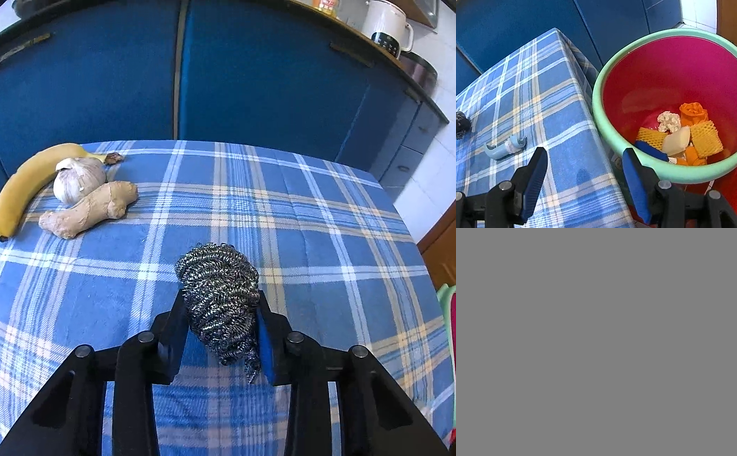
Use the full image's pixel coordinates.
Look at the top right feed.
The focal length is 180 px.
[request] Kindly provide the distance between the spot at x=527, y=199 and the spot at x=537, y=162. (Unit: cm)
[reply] Roughly 2.8 centimeters
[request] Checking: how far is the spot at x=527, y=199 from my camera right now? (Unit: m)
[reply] Roughly 0.073 meters
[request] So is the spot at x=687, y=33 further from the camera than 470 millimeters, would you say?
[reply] No
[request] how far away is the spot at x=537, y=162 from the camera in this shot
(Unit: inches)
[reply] Roughly 3.9 inches
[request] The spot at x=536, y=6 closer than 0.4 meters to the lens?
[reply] No
